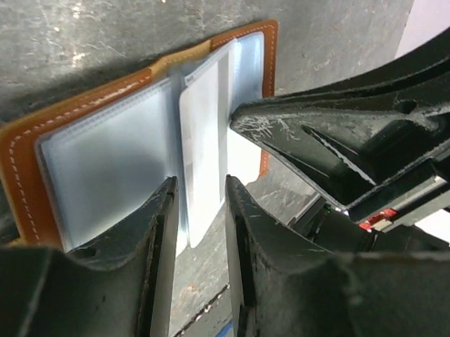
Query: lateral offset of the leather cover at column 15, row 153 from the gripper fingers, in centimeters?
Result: Left by 5.0 centimeters.
